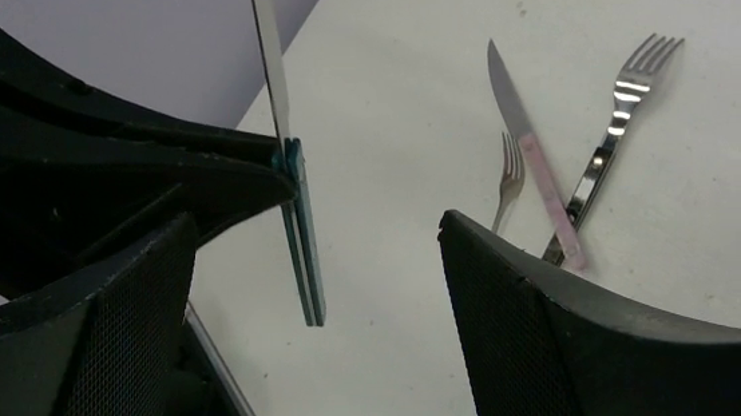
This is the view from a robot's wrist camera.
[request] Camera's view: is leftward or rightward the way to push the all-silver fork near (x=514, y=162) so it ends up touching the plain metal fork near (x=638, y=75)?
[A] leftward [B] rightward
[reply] B
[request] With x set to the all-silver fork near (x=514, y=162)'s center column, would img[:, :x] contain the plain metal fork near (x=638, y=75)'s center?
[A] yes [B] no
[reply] B
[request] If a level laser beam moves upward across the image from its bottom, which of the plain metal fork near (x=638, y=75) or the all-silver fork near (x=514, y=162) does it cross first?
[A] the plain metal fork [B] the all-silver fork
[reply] B
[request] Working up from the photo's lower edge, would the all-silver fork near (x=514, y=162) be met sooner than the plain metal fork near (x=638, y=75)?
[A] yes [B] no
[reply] A
